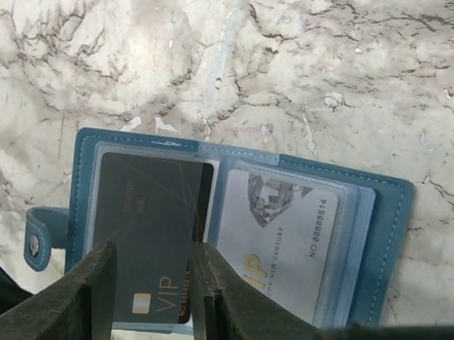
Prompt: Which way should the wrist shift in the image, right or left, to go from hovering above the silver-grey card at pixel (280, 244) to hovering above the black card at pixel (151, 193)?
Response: Left.

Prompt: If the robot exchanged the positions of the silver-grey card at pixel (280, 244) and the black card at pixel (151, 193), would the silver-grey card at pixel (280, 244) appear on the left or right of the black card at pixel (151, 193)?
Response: Left.

